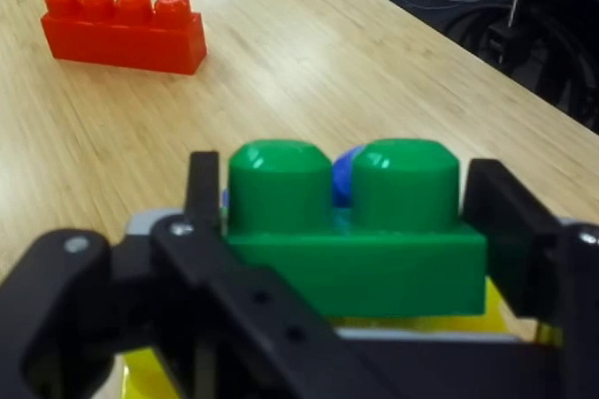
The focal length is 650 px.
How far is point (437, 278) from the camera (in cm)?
14.9
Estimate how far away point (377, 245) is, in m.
0.148
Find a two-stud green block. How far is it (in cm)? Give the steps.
Location: (380, 257)
Endpoints: (355, 157), (355, 316)
Size in the image = 316 − 157 = 159 px
True size ≈ 3.8 cm
Depth = focal length × true size ÷ size in the image = 650 × 3.8 ÷ 159 = 15.5 cm
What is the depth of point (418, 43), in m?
0.506
